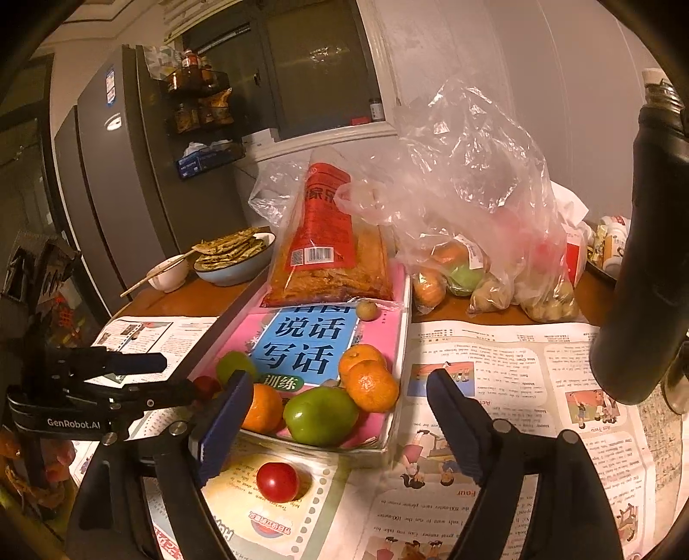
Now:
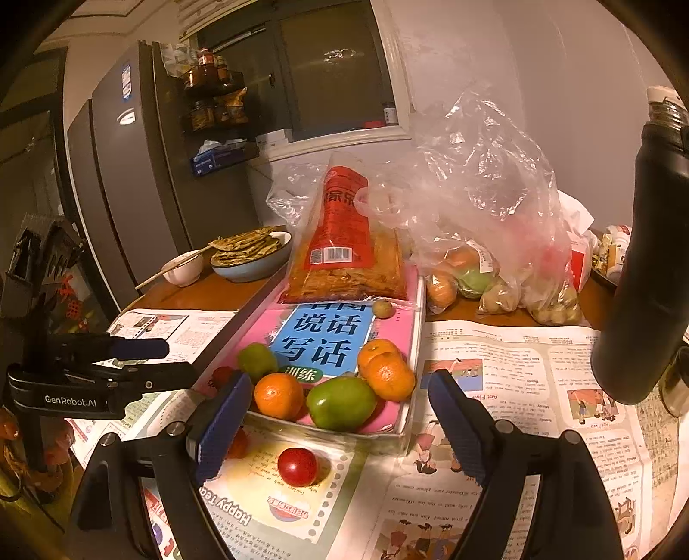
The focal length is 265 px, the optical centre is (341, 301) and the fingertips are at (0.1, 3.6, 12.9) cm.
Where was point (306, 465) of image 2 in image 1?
[286, 480]
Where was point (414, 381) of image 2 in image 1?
[398, 390]
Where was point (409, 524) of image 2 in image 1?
[396, 542]
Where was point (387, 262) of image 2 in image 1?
[371, 261]
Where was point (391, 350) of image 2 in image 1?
[373, 356]
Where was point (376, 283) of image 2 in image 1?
[359, 283]
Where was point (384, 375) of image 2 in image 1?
[364, 386]
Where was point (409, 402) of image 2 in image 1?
[394, 412]
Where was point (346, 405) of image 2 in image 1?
[327, 417]
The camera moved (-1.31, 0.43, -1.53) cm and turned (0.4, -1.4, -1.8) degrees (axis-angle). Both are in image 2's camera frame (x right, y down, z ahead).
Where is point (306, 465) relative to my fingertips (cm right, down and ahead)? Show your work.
Same point in image 1: (286, 480)
Lens distortion: too large to triangulate
Depth ≈ 15.9 cm
Right of the camera ≈ -2.5 cm
Down from the camera ≈ 11.5 cm
Offset = (right, down, depth) − fingertips = (-2.5, 11.5, 15.9) − (0.1, 3.6, 12.9) = (-2.6, 7.9, 3.0) cm
Between the fingers? no
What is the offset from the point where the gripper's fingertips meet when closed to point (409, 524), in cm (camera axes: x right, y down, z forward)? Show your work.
Same point in image 1: (396, 542)
Lens distortion: too large to triangulate
Depth ≈ 12.8 cm
Right of the camera ≈ 4.6 cm
Down from the camera ≈ 15.2 cm
Offset = (right, down, depth) − fingertips = (4.6, 15.2, 12.8) − (0.1, 3.6, 12.9) = (4.5, 11.6, -0.1) cm
Between the fingers? no
